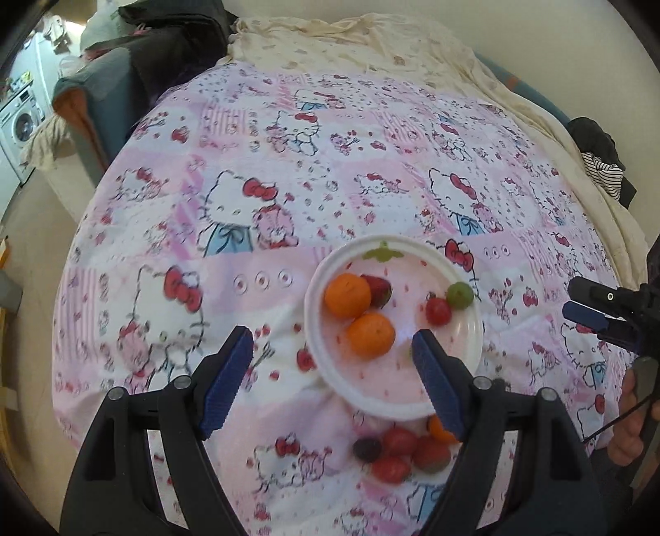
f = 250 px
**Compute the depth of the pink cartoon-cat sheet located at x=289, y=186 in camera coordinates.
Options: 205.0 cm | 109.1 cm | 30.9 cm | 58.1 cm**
30.9 cm

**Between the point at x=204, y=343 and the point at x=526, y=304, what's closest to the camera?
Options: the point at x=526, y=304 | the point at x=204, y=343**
the point at x=204, y=343

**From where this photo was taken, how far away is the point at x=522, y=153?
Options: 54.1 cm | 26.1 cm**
54.1 cm

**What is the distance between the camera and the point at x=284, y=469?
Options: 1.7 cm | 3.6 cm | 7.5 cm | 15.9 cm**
15.9 cm

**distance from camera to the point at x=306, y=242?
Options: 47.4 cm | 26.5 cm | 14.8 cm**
26.5 cm

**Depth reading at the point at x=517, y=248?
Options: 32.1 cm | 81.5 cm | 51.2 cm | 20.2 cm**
32.1 cm

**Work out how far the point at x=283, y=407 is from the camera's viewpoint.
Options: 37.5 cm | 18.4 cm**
18.4 cm

